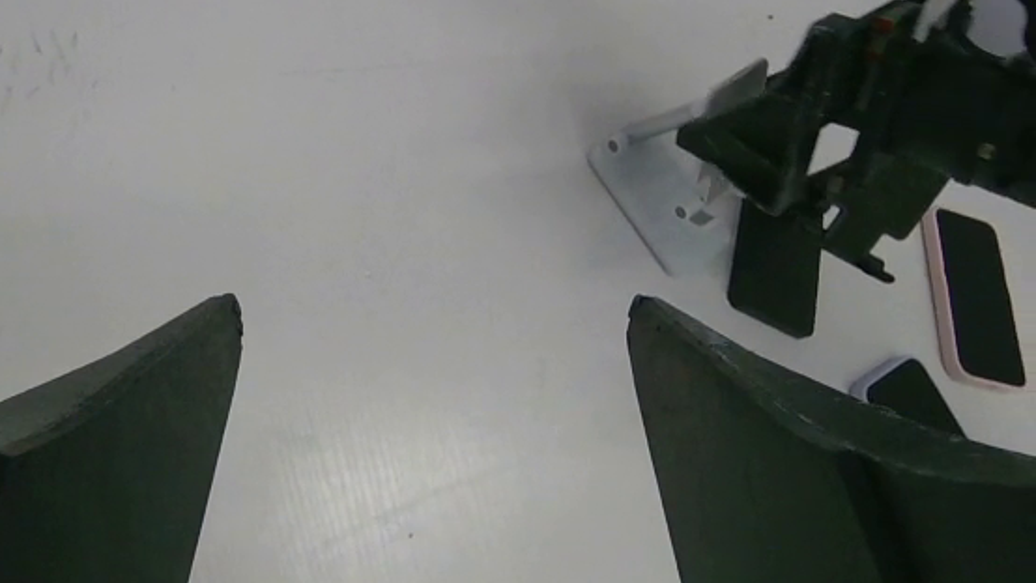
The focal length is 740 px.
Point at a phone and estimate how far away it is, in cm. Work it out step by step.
Pixel: (975, 318)
Edges: (956, 214), (987, 385)
Apparent size = sqrt((987 - 956)**2 + (385 - 214)**2) = 174 px
Real size ~ 14.6 cm
Depth = focal length * real size / apparent size = 740 * 14.6 / 174 = 62.1 cm
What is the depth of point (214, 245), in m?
0.411
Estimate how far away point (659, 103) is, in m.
0.565
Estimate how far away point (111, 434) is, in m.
0.091
